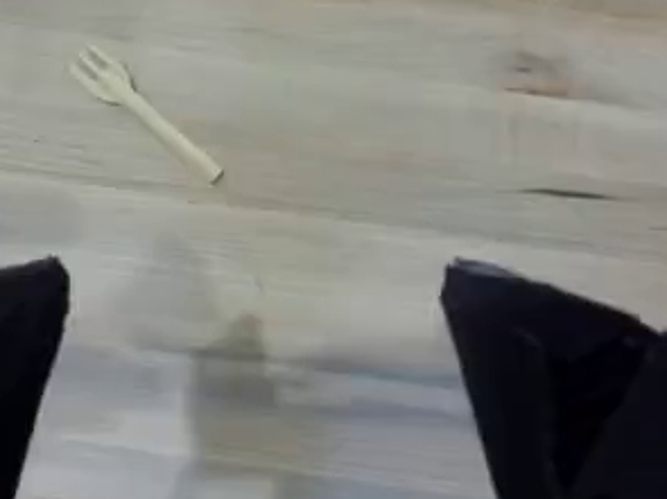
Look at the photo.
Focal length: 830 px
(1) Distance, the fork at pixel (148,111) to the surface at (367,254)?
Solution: around 154 mm
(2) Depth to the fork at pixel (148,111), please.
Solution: around 480 mm
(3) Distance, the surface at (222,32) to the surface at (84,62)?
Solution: around 85 mm
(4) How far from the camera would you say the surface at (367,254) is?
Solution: around 488 mm
